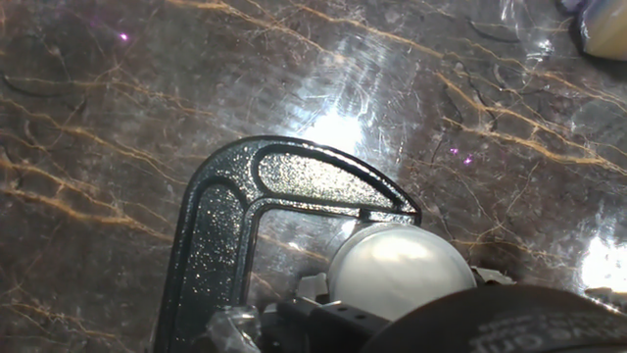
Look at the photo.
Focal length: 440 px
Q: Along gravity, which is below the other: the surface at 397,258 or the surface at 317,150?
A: The surface at 317,150 is lower.
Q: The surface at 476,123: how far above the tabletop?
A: It's 0.0 cm up.
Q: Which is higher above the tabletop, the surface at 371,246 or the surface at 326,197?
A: The surface at 371,246 is higher.
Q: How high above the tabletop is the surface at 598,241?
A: It's 0.0 cm up.
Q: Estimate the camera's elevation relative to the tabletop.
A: It's 27.6 cm up.
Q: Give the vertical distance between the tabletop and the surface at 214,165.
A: Its height is 1.6 cm.
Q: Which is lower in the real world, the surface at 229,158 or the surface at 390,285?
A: The surface at 229,158 is lower.
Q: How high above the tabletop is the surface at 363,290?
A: Its height is 7.0 cm.
